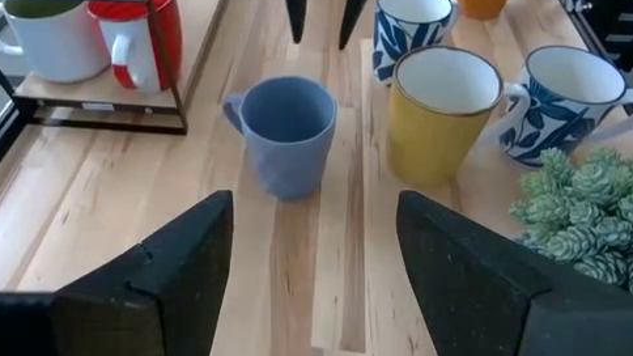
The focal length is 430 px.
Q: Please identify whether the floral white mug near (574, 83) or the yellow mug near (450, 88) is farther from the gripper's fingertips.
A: The floral white mug.
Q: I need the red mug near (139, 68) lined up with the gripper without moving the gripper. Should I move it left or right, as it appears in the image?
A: Right.
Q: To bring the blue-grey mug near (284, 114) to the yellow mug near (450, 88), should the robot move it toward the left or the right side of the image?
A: Right.
